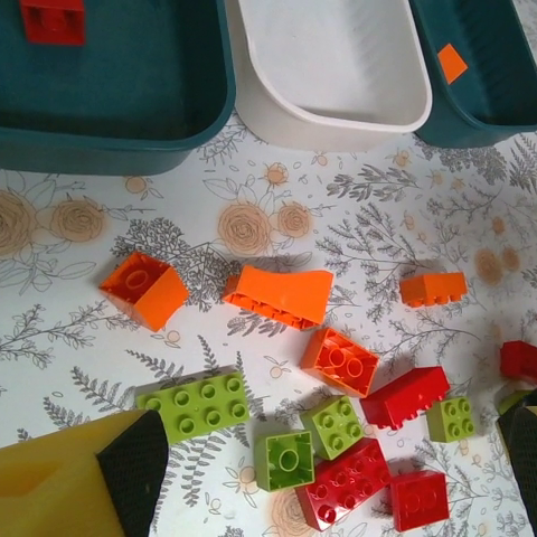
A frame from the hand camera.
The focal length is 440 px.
1. With the gripper camera view in mind, would the red lego @ (411, 394) be wider than 1.6 cm?
Yes.
2. i want the small green lego @ (331, 422) where the red lego @ (411, 394) is. how far left/right, up/down and forward/back in camera terms? (in cm) Count right and up and forward as positive.
5.8, 1.1, 2.6
3. Is the width of the small green lego @ (331, 422) over 7 cm?
No.
